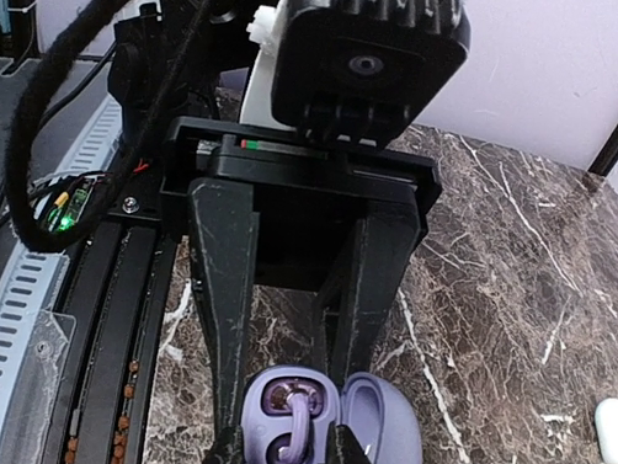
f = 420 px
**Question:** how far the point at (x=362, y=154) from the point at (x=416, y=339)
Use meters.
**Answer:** 0.215 m

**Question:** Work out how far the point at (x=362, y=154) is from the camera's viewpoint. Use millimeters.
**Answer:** 145 mm

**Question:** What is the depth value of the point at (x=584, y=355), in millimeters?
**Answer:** 346 mm

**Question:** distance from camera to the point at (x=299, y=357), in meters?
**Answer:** 0.283 m

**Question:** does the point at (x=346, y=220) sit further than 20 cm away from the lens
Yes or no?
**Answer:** No

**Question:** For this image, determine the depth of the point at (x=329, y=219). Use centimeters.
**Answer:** 14.3 cm

